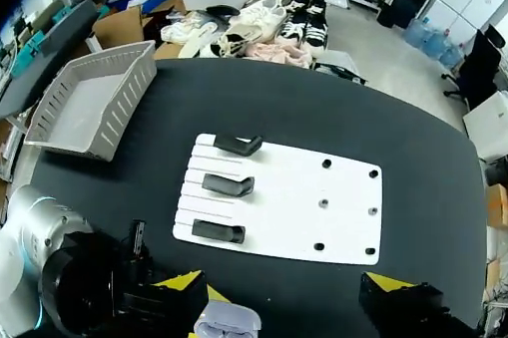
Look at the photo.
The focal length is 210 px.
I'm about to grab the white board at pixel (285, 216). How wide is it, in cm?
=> About 15.8 cm.
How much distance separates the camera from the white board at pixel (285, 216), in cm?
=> About 28.4 cm from the camera.
